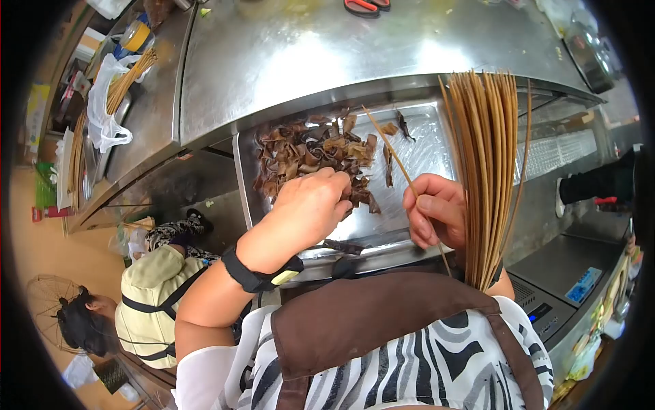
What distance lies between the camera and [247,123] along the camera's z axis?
1.083ft

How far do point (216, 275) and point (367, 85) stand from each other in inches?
14.24

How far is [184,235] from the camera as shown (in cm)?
86.2

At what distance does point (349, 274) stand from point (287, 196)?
0.129 metres

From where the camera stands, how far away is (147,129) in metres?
0.278

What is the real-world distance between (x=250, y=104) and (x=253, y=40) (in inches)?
5.18

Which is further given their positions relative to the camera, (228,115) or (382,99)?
(382,99)

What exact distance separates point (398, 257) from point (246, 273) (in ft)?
0.801

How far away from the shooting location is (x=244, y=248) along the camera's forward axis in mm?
218

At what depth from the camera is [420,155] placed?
327 millimetres

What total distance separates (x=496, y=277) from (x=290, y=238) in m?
0.284

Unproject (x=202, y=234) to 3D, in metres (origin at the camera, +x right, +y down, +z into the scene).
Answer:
(-0.705, 0.204, 1.004)

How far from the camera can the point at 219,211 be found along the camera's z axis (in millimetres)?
1113

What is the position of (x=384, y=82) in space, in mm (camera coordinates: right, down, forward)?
(95, -200, 315)

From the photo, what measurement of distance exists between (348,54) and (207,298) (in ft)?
1.216

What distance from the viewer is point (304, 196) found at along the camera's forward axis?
23.3 centimetres

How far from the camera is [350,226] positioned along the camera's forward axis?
62.2 centimetres

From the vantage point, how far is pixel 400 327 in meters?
0.147

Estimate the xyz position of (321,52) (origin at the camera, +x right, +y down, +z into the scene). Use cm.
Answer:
(-1.1, -21.1, 25.0)
